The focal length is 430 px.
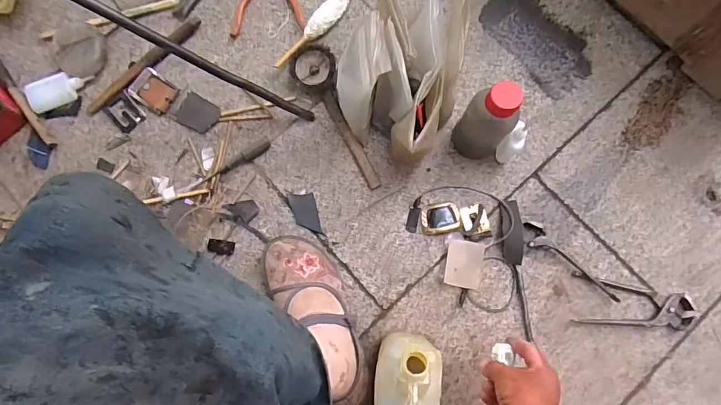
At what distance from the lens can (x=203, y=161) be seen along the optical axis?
2.141 ft

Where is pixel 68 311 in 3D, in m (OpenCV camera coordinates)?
(-0.150, 0.056, 0.221)

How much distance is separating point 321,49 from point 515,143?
31.3 centimetres

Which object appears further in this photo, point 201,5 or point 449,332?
point 201,5

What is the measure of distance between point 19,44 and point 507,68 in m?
0.760

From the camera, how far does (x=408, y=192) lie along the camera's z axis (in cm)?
64.4

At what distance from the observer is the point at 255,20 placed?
2.259 feet

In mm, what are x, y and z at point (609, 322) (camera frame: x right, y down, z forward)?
(346, 166, 600)

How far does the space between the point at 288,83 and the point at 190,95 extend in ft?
0.499

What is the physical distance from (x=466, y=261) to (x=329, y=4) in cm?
44.3

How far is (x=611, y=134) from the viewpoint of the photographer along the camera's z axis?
0.655 metres

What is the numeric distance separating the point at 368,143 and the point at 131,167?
0.363 metres

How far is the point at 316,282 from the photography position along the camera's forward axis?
57.4cm

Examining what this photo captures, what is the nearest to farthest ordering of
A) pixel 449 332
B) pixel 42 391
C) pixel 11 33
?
pixel 42 391
pixel 449 332
pixel 11 33

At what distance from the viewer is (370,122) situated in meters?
0.649

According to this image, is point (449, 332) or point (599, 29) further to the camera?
point (599, 29)

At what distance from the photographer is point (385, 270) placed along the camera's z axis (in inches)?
24.59

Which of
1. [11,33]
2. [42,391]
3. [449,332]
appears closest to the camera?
[42,391]

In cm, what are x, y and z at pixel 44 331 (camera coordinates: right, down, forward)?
(-15.3, 6.2, 20.9)

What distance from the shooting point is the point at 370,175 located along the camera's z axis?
642 millimetres

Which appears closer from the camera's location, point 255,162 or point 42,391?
point 42,391

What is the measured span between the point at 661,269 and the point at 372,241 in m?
0.411

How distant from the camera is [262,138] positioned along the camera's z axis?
65.9cm
